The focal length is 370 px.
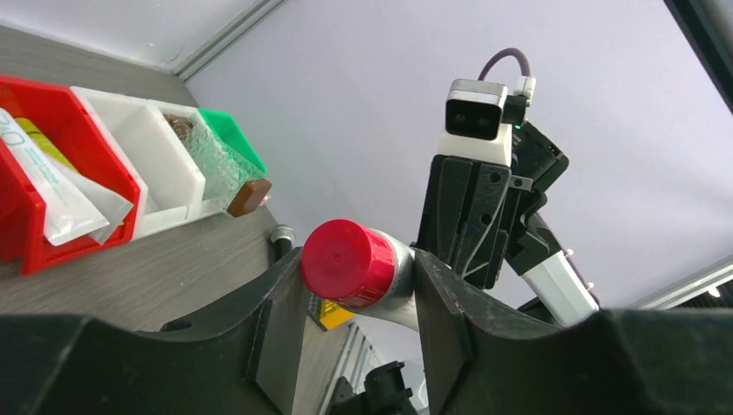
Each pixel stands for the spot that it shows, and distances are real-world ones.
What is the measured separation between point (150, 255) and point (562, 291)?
0.531m

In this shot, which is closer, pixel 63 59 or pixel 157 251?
pixel 157 251

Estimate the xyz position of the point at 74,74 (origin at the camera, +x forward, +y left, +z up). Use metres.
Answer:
(0.559, 0.441, 0.202)

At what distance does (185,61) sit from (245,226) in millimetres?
426

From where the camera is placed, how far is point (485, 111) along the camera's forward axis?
10.84 inches

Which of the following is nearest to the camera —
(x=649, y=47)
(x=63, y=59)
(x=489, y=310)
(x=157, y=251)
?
(x=489, y=310)

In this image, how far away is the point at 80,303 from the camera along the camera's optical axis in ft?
1.233

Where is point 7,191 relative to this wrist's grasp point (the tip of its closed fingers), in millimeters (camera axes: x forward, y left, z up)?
(163, 300, 33)

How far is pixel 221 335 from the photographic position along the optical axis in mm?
61

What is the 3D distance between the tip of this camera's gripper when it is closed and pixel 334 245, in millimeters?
25

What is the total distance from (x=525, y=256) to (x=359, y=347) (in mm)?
576

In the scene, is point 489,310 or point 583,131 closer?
point 489,310

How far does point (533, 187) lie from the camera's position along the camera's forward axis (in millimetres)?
373

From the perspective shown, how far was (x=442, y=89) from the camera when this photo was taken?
818 millimetres

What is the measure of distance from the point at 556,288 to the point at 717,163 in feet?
2.012

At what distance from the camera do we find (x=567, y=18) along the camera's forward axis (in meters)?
0.765

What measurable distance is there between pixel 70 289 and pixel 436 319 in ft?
1.393

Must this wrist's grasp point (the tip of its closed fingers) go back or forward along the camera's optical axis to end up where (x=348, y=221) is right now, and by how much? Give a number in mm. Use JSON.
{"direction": "back", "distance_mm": 22}

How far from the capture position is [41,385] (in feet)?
0.102

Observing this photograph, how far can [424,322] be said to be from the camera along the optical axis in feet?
0.382

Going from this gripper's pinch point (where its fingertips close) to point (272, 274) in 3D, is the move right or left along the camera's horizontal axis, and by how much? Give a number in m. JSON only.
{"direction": "left", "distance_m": 0.024}

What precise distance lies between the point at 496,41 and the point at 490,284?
2.183 ft

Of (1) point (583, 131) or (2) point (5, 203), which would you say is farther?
(1) point (583, 131)

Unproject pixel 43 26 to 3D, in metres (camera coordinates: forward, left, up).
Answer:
(0.557, 0.485, 0.273)

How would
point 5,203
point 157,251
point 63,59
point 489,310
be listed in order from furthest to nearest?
point 63,59 > point 157,251 > point 5,203 > point 489,310

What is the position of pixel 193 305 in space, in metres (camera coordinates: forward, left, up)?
(0.505, 0.236, -0.132)

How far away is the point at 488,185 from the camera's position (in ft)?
0.910
